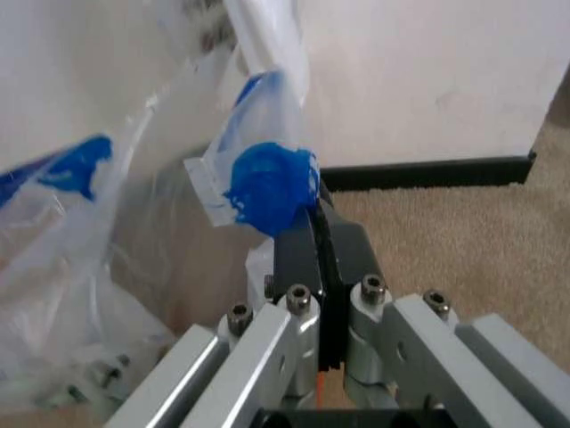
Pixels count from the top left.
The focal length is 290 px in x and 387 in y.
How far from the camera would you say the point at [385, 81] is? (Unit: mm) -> The point at [385, 81] sits about 502 millimeters away.
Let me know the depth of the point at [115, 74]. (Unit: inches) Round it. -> I'd estimate 22 inches.
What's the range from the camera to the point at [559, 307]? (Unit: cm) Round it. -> Around 45 centimeters.
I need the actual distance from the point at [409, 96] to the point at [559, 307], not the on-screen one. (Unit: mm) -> They're about 348 millimeters apart.
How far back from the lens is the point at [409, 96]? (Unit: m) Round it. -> About 0.51 meters from the camera.
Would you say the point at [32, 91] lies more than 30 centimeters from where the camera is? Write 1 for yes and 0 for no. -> 1
